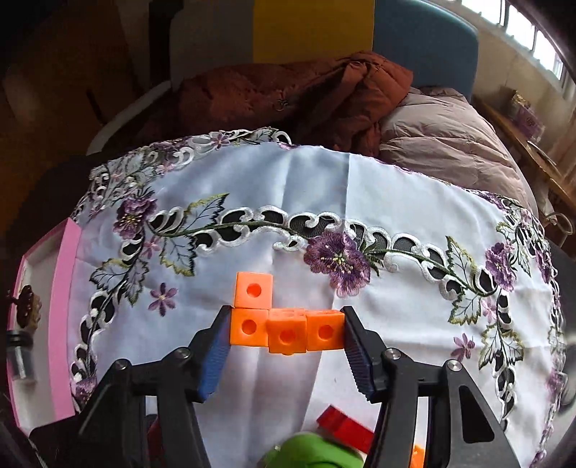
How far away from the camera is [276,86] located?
1.331 feet

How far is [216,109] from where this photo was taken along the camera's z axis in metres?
0.388

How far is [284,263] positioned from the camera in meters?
0.179

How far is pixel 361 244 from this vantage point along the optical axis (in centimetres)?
18.7

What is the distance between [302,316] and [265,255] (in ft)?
0.286

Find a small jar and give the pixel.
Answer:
[19, 354]

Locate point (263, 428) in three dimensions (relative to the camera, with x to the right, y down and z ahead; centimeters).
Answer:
(-1.6, 12.3, 11.8)

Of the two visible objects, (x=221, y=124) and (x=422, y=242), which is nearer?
(x=422, y=242)

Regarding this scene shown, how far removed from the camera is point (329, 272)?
0.574ft

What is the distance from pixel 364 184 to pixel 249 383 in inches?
8.51

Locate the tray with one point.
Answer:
(62, 306)

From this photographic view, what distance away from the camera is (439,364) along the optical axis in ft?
0.436

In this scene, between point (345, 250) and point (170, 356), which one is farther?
point (345, 250)

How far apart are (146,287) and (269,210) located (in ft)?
0.442

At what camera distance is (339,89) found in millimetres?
344

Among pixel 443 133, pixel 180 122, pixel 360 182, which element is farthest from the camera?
pixel 180 122

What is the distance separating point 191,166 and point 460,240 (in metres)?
0.330

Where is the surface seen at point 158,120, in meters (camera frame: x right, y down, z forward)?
(-0.411, -0.423, 0.528)

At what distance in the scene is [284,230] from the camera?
0.194 m
